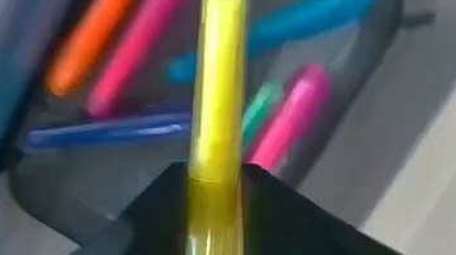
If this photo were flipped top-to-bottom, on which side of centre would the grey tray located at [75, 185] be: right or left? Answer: left
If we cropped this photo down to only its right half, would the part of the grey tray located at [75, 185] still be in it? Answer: no
